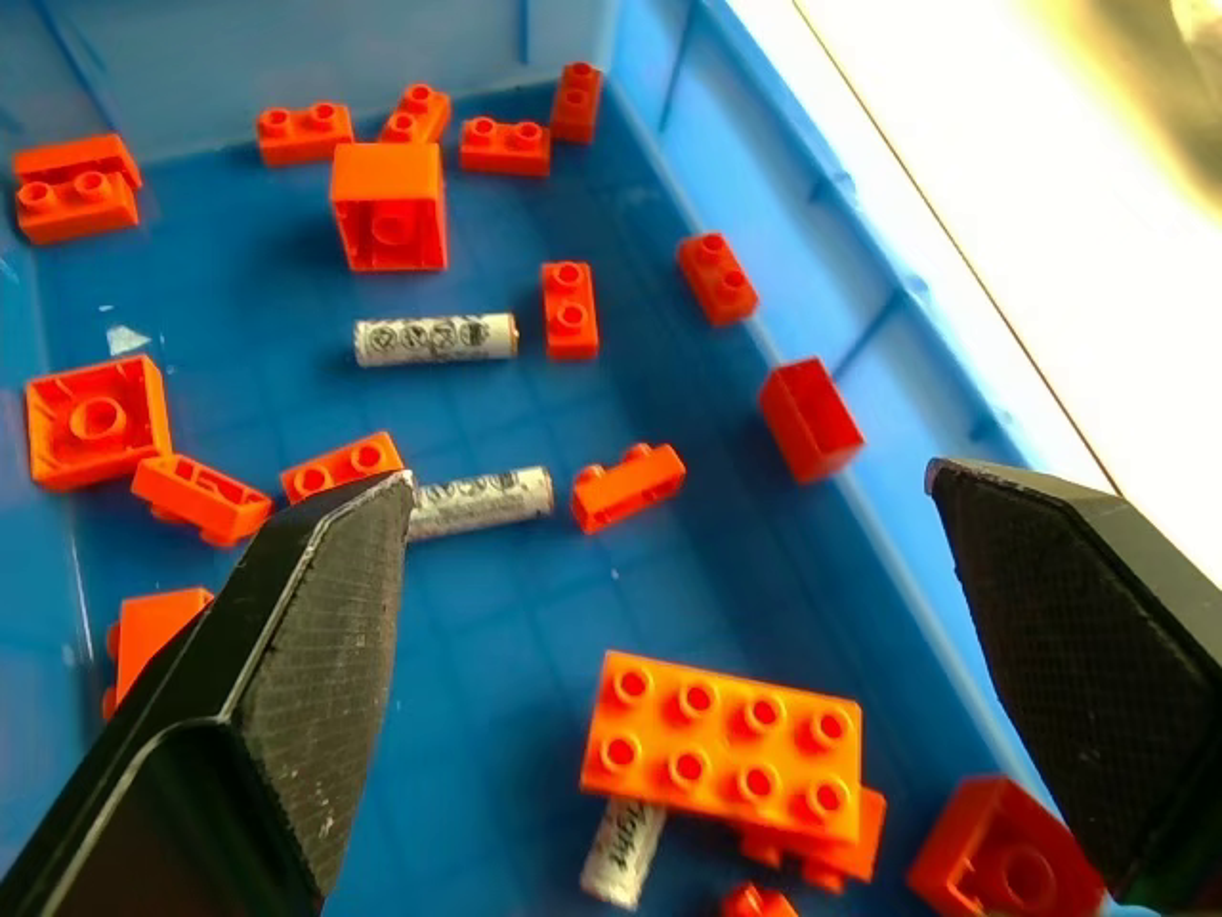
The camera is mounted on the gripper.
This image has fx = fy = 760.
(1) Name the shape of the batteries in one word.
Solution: Cylindrical
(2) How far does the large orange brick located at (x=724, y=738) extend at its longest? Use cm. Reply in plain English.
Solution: Roughly 5.9 centimetres at its longest.
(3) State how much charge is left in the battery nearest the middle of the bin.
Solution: The photo can't show how much charge is left in that battery.
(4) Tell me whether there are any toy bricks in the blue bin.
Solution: Yes, there are toy bricks in the blue bin.
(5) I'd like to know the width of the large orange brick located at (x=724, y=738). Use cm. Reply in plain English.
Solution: The large orange brick located at (x=724, y=738): about 2.9 centimetres.
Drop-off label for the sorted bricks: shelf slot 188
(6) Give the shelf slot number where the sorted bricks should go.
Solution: The sorted bricks should go in shelf slot 188.
